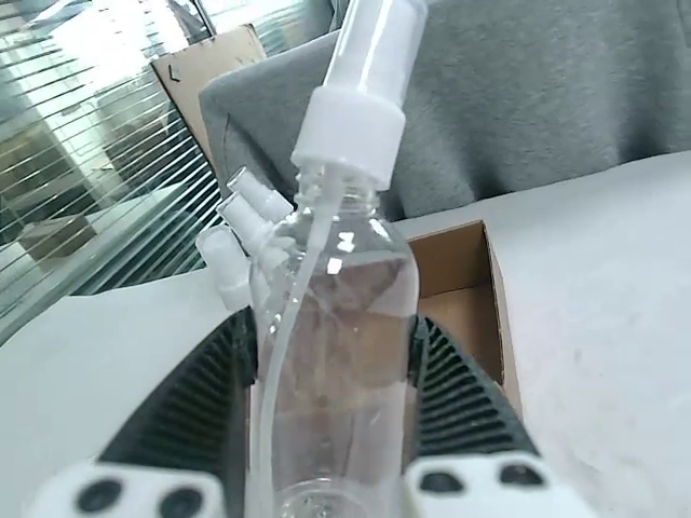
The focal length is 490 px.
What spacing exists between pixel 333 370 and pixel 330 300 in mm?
21

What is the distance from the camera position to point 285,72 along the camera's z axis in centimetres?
47.0

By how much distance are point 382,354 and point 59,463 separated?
404 millimetres

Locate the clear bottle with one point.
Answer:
[336,323]

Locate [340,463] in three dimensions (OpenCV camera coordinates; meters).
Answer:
(-0.004, 0.057, 0.135)

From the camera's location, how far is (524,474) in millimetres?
78

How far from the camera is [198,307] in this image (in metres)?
0.567

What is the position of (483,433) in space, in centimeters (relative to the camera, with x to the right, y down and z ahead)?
(2.3, 3.1, 8.8)

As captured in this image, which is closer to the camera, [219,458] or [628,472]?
[219,458]

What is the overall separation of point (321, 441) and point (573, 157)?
406mm

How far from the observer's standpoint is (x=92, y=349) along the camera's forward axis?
22.99 inches

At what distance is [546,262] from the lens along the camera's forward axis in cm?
38.7

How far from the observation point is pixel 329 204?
0.107m

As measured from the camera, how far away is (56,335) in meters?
0.684

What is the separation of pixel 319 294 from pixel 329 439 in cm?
4.6

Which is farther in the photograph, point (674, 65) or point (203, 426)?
point (674, 65)

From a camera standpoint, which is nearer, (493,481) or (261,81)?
(493,481)

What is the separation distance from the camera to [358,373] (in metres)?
0.124
